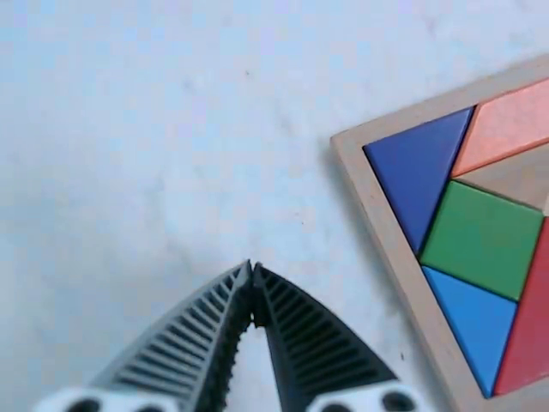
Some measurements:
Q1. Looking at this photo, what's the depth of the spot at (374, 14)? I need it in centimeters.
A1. 17.1 centimeters

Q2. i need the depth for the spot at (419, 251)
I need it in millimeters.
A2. 145 millimeters

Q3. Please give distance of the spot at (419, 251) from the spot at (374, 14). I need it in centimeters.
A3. 10.4 centimeters

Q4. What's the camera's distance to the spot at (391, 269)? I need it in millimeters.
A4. 145 millimeters

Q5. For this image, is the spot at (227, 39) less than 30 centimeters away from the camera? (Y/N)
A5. Y

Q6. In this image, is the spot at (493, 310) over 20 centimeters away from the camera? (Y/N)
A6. N

